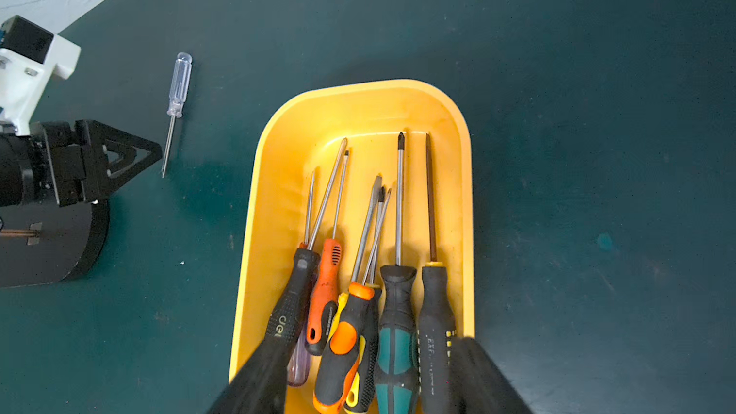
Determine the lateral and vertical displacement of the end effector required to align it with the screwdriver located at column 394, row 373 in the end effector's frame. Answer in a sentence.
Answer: Depth aside, aligning with the screwdriver located at column 394, row 373 needs a move of 2.4 cm right and 12.8 cm down.
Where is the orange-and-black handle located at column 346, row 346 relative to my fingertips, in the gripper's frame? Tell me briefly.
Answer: Shift 1.0 cm left, 11.7 cm down and 9.4 cm forward.
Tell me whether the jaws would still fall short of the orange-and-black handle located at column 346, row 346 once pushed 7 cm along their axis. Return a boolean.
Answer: True
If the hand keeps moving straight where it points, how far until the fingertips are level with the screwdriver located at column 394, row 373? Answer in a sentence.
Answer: The remaining forward travel before the fingers are even with the screwdriver located at column 394, row 373 is 8.4 cm.
